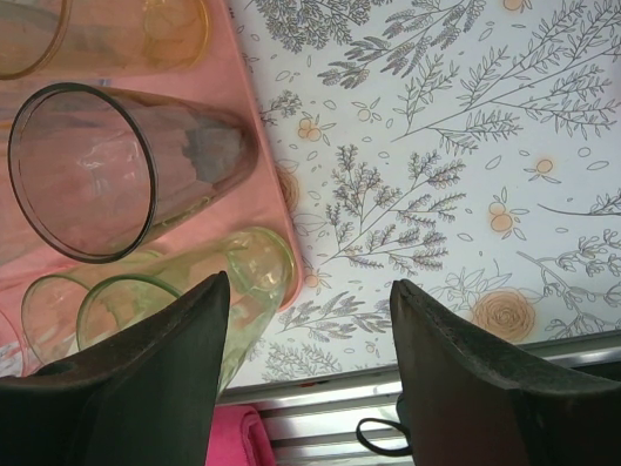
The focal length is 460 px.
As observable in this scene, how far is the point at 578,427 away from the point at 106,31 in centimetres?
24.1

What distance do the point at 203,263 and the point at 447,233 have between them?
161 millimetres

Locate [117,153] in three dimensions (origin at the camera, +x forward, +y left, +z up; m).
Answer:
(0.244, 0.102, 0.042)

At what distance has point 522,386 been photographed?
0.199 feet

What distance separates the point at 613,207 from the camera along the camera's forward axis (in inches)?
10.72

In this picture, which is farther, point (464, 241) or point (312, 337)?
point (312, 337)

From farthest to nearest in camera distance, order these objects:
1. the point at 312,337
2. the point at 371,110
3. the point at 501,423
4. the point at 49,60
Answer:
the point at 312,337
the point at 371,110
the point at 49,60
the point at 501,423

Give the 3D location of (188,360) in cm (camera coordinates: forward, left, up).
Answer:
(10.2, 2.7, -2.8)

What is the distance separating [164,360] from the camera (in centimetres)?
8.7

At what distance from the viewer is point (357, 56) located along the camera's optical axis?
0.295m

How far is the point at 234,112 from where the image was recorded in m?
0.324

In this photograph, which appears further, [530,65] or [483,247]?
[483,247]

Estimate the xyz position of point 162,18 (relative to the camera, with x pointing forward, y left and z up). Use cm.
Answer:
(25.9, 8.3, 12.1)

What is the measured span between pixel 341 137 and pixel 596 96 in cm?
15.3

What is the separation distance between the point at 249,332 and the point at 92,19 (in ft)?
0.556

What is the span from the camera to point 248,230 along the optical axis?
0.333 metres

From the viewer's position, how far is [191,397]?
4.14 inches

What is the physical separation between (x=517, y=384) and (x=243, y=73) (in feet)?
0.939

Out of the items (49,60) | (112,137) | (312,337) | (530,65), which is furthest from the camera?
(312,337)

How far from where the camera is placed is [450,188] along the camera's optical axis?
299 millimetres

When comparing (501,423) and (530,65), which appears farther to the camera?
(530,65)

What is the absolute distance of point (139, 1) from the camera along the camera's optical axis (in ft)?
0.776

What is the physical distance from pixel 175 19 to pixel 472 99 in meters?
0.185
